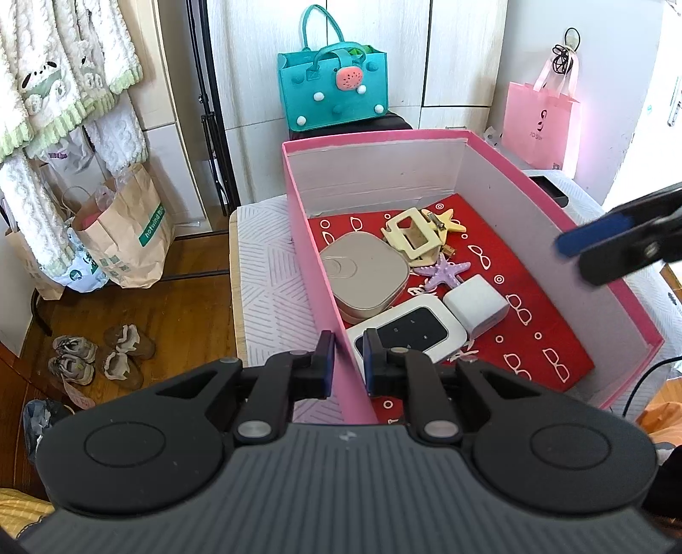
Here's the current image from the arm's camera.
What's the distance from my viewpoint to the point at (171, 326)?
1.017 meters.
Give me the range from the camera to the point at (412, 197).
0.347 meters.
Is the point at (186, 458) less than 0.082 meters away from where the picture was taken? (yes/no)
Yes.
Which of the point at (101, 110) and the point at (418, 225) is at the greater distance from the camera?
The point at (101, 110).
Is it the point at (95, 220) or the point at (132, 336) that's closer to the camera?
The point at (95, 220).
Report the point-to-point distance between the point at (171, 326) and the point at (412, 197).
1.017 meters.
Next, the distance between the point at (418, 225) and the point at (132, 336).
1.056 meters.
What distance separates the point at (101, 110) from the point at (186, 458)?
0.951 meters.
